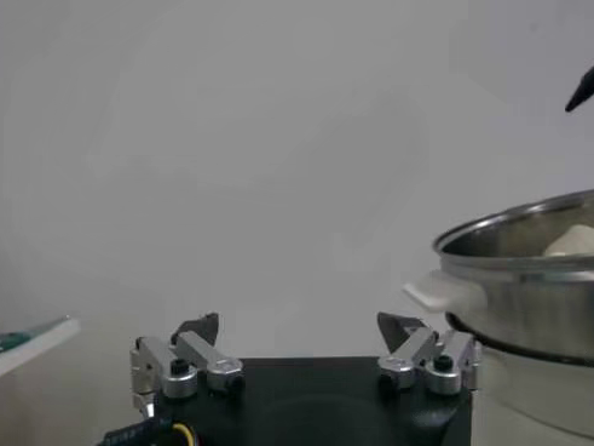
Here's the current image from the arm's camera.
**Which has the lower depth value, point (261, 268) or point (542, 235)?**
point (542, 235)

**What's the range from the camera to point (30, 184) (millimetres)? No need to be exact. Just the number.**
671

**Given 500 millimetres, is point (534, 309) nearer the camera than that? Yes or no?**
Yes.

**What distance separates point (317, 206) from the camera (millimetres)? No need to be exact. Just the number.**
660

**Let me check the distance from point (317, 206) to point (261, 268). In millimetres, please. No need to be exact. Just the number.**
140

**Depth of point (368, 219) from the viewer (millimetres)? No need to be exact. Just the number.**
660

